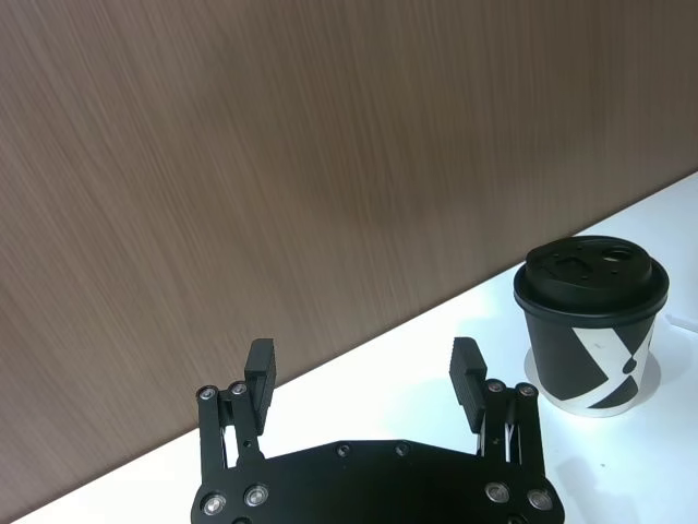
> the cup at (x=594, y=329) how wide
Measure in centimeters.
About 8.3 cm across.
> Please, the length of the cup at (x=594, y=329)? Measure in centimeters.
12.2 cm end to end.
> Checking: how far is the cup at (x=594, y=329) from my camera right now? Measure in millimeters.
249 mm from the camera.
